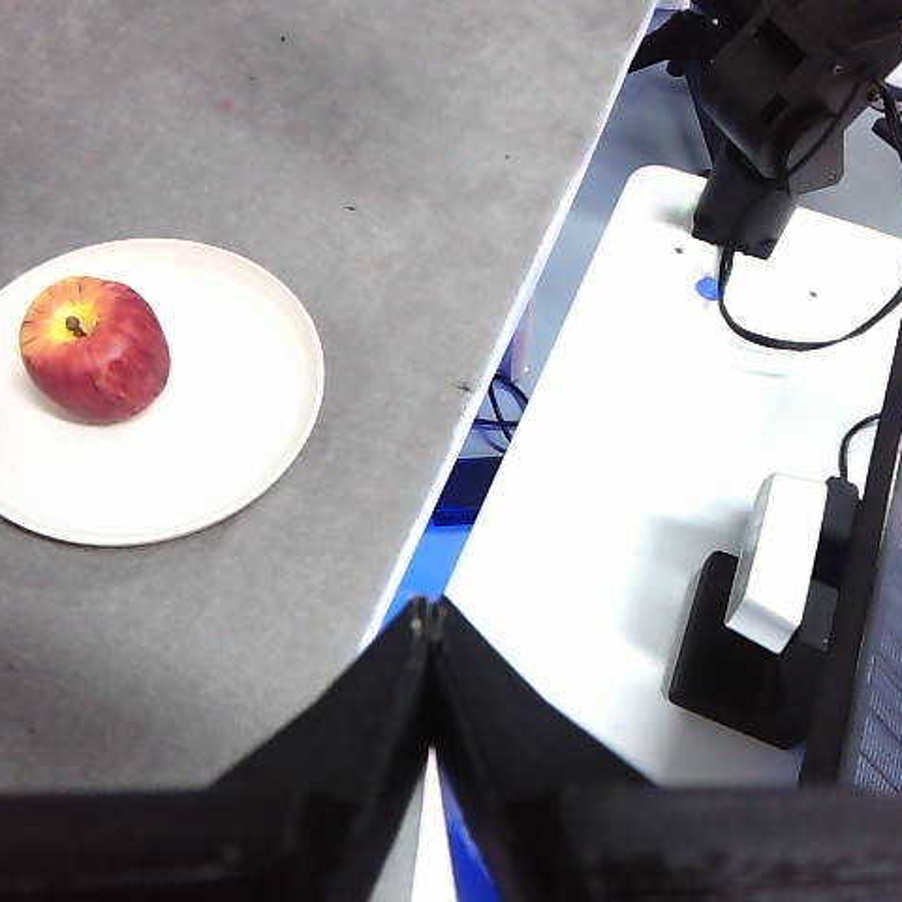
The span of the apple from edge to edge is 3.1 inches.
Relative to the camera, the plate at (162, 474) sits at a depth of 18.2 inches.
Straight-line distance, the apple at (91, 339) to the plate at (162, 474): 3.1 inches.
